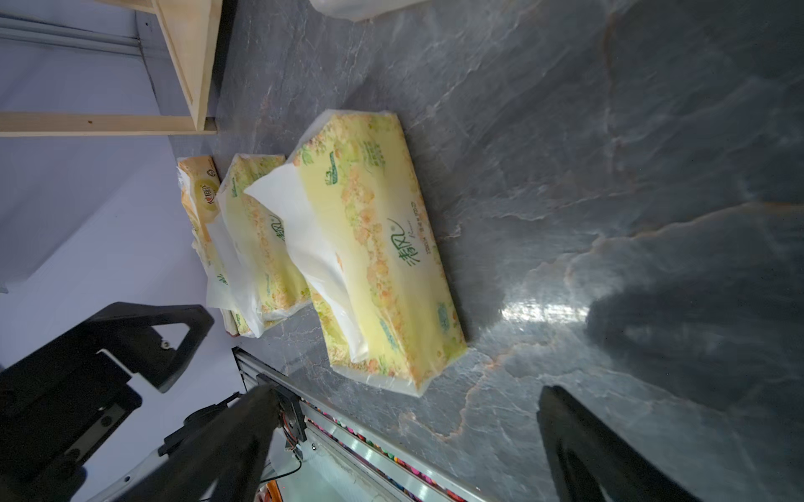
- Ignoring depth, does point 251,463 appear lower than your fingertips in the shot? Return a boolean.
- True
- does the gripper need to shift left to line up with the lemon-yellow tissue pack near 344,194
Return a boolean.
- True
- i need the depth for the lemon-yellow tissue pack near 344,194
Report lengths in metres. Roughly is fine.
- About 0.13 m
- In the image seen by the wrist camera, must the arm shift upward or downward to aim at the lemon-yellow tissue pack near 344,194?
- Up
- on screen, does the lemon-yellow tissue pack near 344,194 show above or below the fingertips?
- Above
